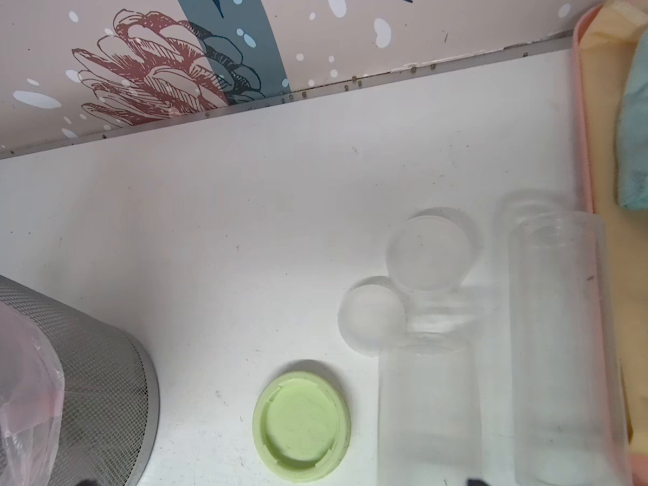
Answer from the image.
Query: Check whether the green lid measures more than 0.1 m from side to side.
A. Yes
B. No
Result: B
